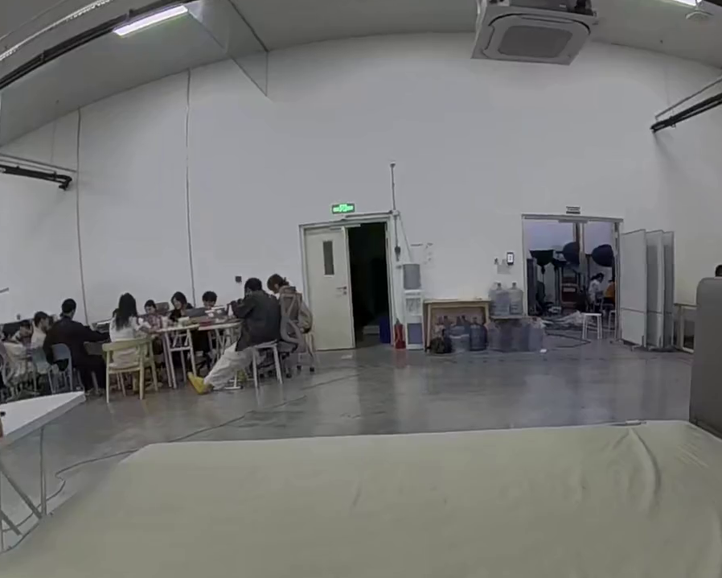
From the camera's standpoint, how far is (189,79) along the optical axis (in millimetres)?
7738

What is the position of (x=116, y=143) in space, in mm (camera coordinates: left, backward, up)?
(4580, -7915, 2990)

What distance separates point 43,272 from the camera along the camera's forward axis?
8.126m

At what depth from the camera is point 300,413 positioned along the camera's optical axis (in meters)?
3.923

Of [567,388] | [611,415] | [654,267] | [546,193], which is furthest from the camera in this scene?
[546,193]

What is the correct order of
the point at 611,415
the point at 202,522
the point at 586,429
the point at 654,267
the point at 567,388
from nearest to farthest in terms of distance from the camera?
the point at 202,522 → the point at 586,429 → the point at 611,415 → the point at 567,388 → the point at 654,267

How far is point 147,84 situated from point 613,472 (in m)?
9.465

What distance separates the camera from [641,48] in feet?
21.962

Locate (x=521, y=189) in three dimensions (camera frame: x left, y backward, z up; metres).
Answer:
(-2.484, -7.058, 1.689)

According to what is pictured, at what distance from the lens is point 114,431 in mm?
3744

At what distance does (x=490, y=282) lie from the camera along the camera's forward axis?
7.109m

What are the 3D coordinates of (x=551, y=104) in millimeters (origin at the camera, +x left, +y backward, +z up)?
(-2990, -6981, 3249)

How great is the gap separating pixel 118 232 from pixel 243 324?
4517mm

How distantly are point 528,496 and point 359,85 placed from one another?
754.1cm

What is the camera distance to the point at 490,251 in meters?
7.108

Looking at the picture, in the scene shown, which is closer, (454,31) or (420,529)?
(420,529)

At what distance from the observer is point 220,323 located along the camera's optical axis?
5.064 m

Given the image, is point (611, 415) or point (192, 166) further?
point (192, 166)

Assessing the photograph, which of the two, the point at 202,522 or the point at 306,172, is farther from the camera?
the point at 306,172

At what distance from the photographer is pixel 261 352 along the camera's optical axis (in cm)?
530.0

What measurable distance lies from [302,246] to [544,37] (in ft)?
15.815

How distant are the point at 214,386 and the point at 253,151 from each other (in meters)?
4.199

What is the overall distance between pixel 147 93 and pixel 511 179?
21.951ft
